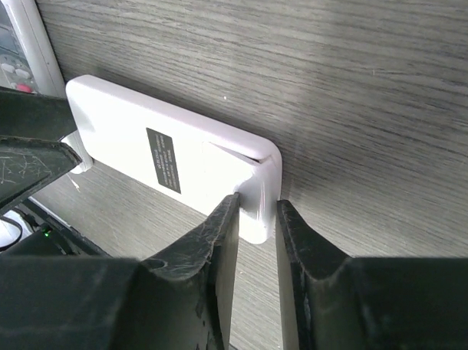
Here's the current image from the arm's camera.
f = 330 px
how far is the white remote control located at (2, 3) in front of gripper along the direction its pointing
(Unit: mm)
106 millimetres
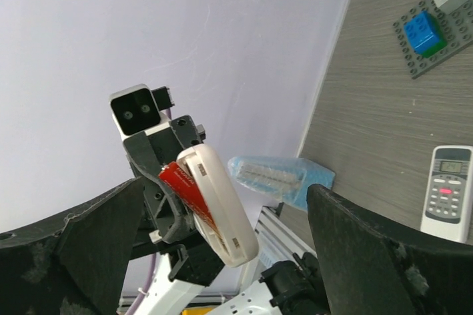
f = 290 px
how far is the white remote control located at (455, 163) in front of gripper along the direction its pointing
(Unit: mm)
160 millimetres
